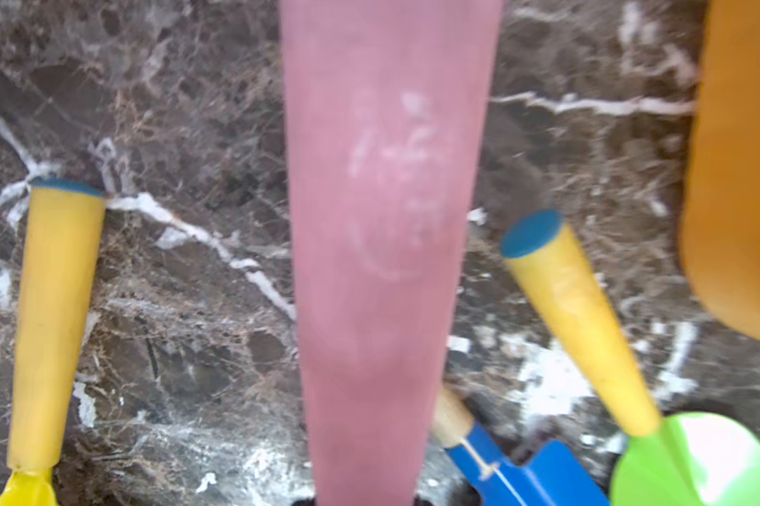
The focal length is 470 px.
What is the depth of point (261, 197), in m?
0.196
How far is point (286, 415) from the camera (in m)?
0.203
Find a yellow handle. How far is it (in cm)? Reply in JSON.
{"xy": [65, 222], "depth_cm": 17.2}
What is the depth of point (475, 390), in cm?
20.7
